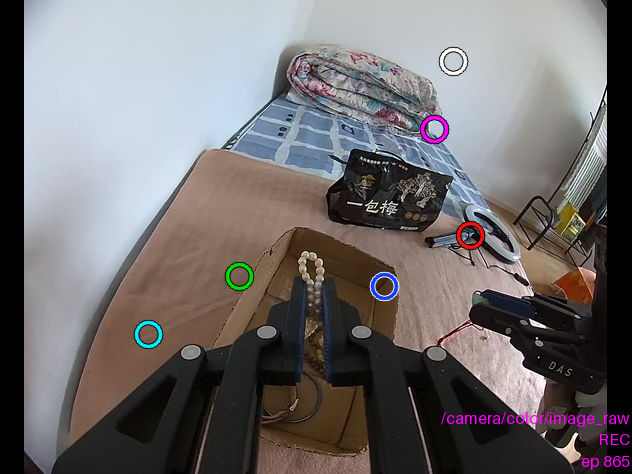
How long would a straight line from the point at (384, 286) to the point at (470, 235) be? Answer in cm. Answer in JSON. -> {"estimate_cm": 38.0}
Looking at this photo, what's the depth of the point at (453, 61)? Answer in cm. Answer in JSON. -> {"estimate_cm": 107.6}
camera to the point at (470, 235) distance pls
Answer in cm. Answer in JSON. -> {"estimate_cm": 55.8}
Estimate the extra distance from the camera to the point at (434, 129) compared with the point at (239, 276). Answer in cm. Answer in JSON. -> {"estimate_cm": 110.8}
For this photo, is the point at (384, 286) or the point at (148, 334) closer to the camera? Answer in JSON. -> {"estimate": "point at (148, 334)"}
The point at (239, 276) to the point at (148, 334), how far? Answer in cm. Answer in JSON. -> {"estimate_cm": 15.3}
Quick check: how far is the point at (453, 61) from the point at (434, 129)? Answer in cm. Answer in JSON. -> {"estimate_cm": 52.1}
